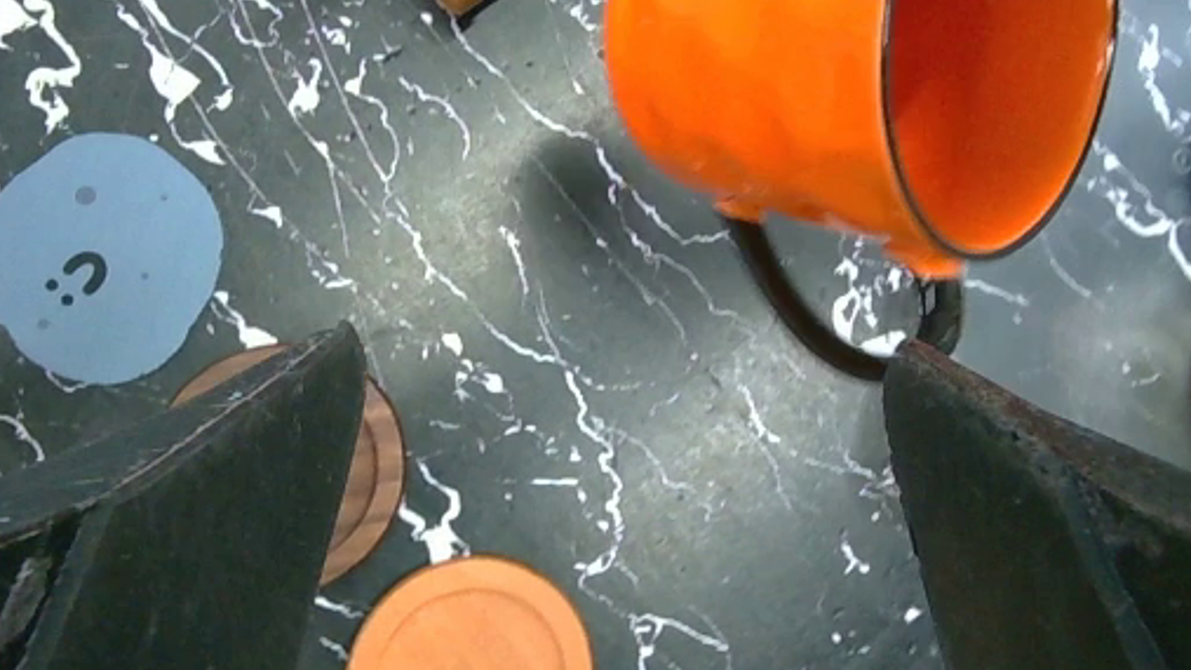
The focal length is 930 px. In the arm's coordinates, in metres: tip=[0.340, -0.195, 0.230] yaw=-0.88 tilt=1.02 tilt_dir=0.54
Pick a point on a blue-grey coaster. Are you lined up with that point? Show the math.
Blue-grey coaster: pixel (97, 257)
Where the gripper would land if it went straight down: (499, 356)
Gap right in the image ≈ -0.145 m
Gap up in the image ≈ 0.035 m
Image right, in the arm's axes = (cos(yaw), sin(yaw)) = (cos(-0.88), sin(-0.88)) = (0.637, -0.771)
Image up, in the arm's axes = (-sin(yaw), cos(yaw)) = (0.771, 0.637)
Move = gap right × image right + gap up × image up = -0.145 × (0.637, -0.771) + 0.035 × (0.771, 0.637) = (-0.065, 0.134) m
Target = tip + move = (0.340, -0.195) + (-0.065, 0.134) = (0.275, -0.061) m
Length of the move = √((-0.065)² + 0.134²) = 0.149 m
Lined up (within 0.02 m)? 0.149 ≥ 0.02, so no
